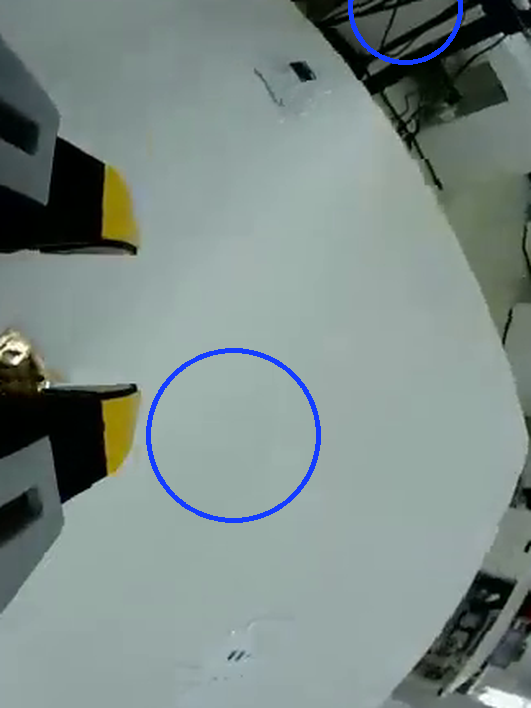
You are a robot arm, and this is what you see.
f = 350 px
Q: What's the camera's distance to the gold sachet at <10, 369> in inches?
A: 5.4
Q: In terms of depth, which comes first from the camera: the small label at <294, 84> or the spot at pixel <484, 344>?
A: small label at <294, 84>
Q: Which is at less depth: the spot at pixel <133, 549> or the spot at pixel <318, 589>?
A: spot at pixel <133, 549>
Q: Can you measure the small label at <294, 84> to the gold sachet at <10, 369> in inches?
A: 10.9
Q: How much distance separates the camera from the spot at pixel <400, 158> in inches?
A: 11.3
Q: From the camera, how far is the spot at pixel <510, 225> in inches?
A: 93.6
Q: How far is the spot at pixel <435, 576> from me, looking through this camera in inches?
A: 16.2
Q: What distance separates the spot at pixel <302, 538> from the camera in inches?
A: 9.9
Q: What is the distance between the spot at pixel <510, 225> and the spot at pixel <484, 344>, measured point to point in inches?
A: 116.1
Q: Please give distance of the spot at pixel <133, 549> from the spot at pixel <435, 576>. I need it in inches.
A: 18.5
